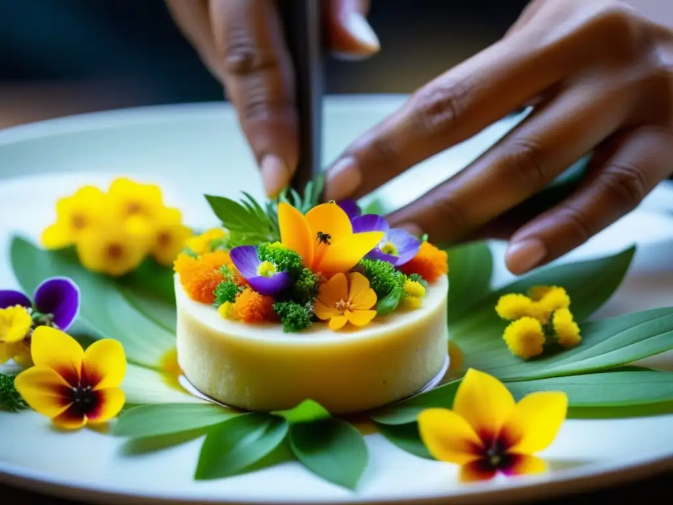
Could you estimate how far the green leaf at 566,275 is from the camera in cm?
Around 46.2 cm.
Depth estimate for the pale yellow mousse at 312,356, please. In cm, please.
Around 38.0 cm.
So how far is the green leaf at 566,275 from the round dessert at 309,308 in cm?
Around 11.9 cm.
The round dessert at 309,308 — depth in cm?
Around 38.6 cm.
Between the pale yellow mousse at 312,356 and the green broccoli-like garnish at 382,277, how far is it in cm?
Around 3.4 cm.
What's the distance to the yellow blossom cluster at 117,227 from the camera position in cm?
Around 47.9 cm.
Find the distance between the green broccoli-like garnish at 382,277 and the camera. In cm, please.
Around 39.3 cm.
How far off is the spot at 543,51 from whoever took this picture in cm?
Around 45.0 cm.
